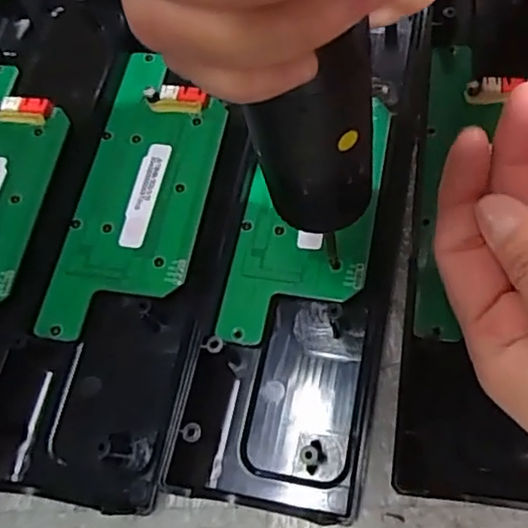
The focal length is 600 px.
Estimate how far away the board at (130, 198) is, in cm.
25.8
